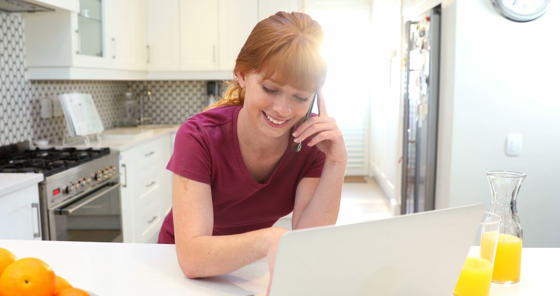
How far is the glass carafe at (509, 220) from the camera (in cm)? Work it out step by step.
Edges: (505, 170), (505, 283)
Physical span ≈ 23.4 cm
Span in pixels = 283 - 170 = 113 px
Focal length ≈ 500 px
Depth = focal length * physical span / span in pixels = 500 * 23.4 / 113 = 103.5 cm
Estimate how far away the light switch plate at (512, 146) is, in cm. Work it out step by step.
Edges: (513, 133), (513, 156)
Physical span ≈ 12.6 cm
Span in pixels = 156 - 133 = 23 px
Depth = focal length * physical span / span in pixels = 500 * 12.6 / 23 = 273.9 cm
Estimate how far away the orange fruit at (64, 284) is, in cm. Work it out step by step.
Edges: (55, 275), (55, 293)
Physical span ≈ 2.9 cm
Span in pixels = 293 - 275 = 18 px
Depth = focal length * physical span / span in pixels = 500 * 2.9 / 18 = 80.6 cm
